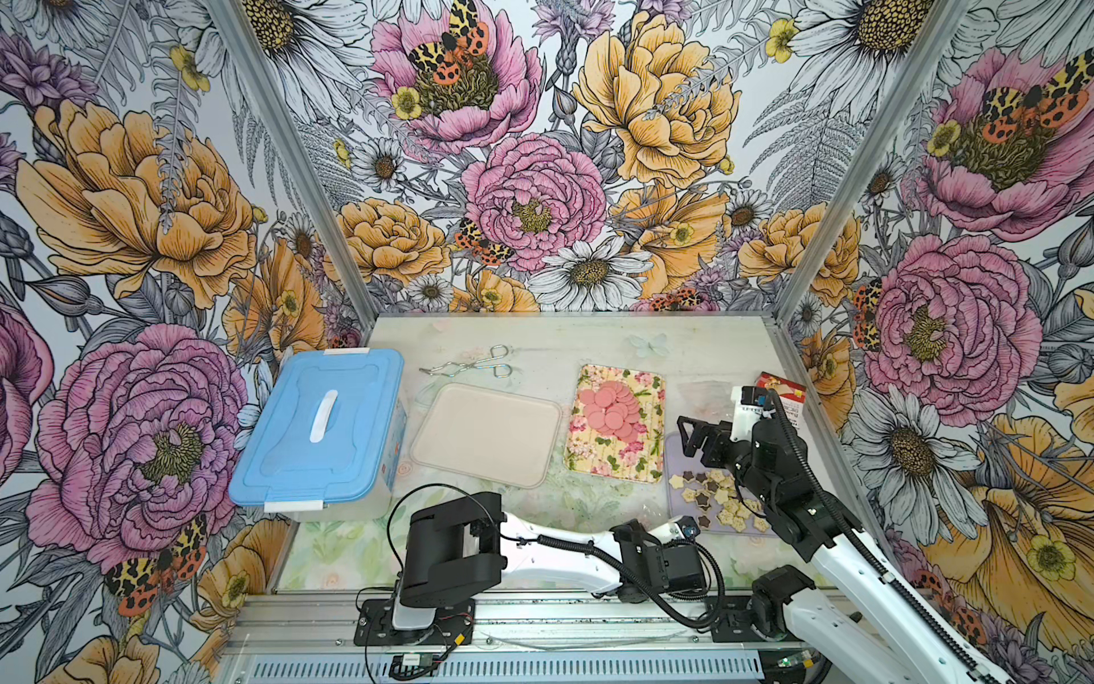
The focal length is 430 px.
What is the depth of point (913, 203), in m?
0.82
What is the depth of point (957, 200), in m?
0.73
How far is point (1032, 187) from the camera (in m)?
0.62
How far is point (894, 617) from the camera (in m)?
0.46
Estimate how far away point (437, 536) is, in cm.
48.4
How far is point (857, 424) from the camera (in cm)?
98.3
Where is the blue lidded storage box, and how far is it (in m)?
(329, 442), 0.788 m
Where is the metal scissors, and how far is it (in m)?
(497, 353), 1.156 m
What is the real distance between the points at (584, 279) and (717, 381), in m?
0.44
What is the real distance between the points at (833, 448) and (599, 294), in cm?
69.3
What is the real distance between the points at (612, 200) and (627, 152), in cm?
11.6
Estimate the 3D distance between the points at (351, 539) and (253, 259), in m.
0.56
